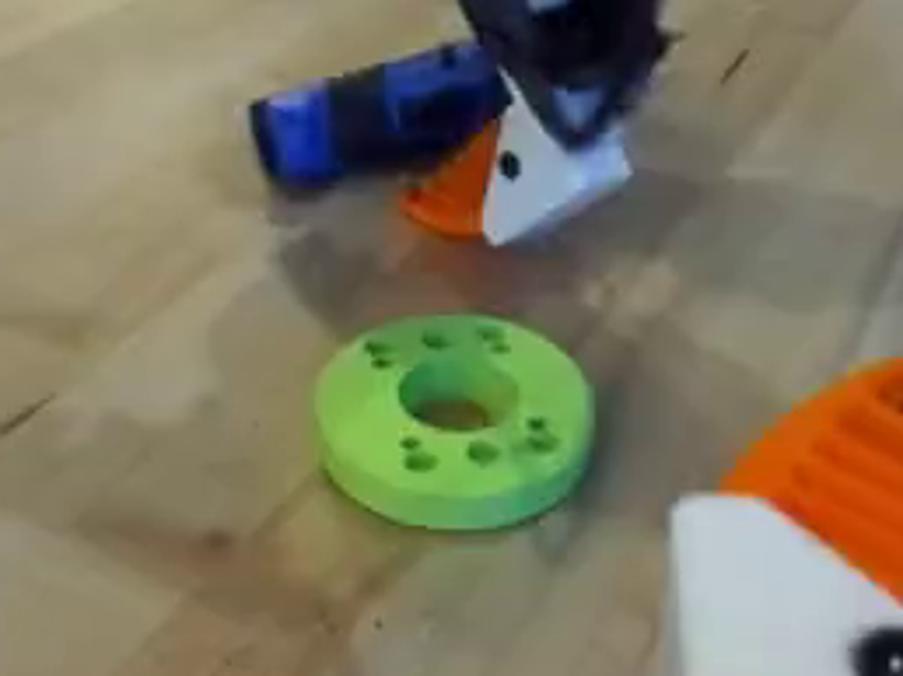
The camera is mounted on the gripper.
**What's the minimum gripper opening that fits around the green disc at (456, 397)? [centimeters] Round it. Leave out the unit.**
9

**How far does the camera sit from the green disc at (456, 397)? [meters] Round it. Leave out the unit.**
0.43

